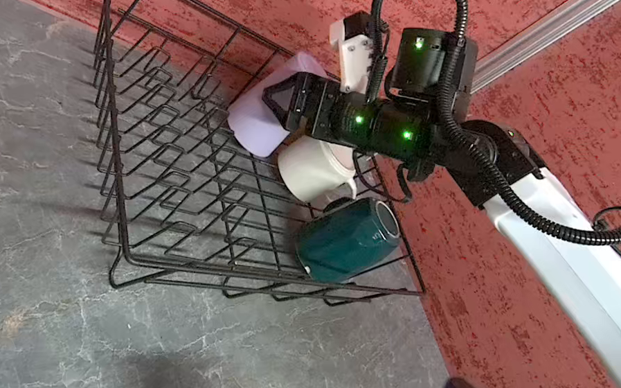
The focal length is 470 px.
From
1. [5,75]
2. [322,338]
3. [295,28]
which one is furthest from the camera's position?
[295,28]

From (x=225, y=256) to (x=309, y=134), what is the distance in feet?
0.553

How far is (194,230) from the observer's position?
0.545 metres

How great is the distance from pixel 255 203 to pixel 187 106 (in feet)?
0.518

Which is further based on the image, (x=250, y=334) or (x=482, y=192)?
(x=250, y=334)

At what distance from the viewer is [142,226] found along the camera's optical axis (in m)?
0.480

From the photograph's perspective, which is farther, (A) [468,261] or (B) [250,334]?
(A) [468,261]

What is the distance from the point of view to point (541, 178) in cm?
44.5

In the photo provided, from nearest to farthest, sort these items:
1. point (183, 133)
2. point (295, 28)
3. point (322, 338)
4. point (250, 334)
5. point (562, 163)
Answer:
point (250, 334) < point (183, 133) < point (322, 338) < point (295, 28) < point (562, 163)

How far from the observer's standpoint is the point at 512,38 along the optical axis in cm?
91.6

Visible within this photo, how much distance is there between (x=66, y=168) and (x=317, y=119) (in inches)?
10.97

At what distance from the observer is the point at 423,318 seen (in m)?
0.892

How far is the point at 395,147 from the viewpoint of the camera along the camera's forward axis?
1.642 ft

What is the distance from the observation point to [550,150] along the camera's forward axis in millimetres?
892

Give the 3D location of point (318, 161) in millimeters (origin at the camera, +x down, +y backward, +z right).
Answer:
(-45, -664, 4)

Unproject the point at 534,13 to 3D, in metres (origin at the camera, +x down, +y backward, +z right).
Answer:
(-0.292, -0.872, 0.365)

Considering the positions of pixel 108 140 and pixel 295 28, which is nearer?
pixel 108 140

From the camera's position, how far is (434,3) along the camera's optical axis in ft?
2.497

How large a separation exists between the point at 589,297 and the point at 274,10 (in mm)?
468

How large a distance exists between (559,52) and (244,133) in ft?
1.939

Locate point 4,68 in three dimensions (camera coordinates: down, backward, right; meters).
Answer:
(-0.120, -0.418, -0.315)

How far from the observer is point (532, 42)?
90.9 cm

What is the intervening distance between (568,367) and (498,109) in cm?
40.4
